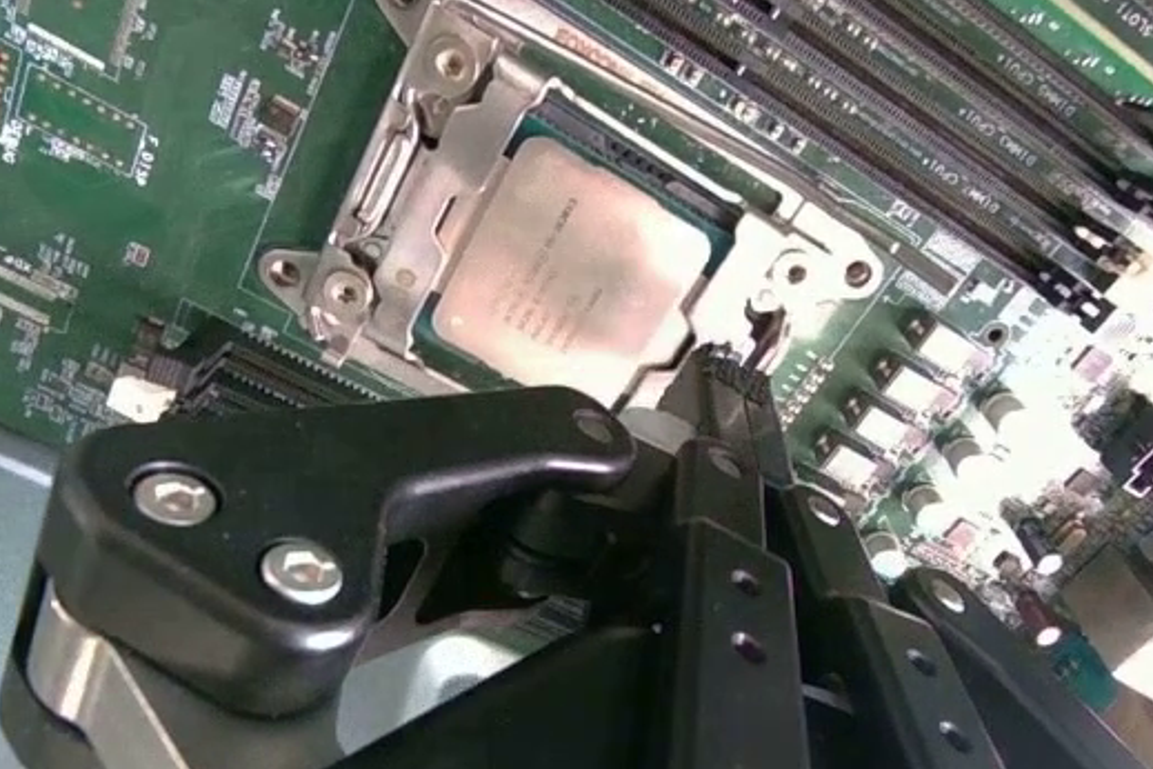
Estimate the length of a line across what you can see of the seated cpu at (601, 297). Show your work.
Real span ≈ 4.3 cm
Endpoints: (474, 228), (683, 342)
Apparent span = √((683 - 474)² + (342 - 228)²) = 238 px
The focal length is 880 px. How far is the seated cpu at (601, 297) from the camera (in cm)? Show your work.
Depth = focal length × real span / apparent span = 880 × 4.3 / 238 = 15.9 cm
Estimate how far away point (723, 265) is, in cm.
16.1
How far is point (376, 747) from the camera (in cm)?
6.7
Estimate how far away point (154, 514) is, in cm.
7.1
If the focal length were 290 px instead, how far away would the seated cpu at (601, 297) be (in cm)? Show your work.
Depth = focal length × real span / apparent span = 290 × 4.3 / 238 = 5.2 cm
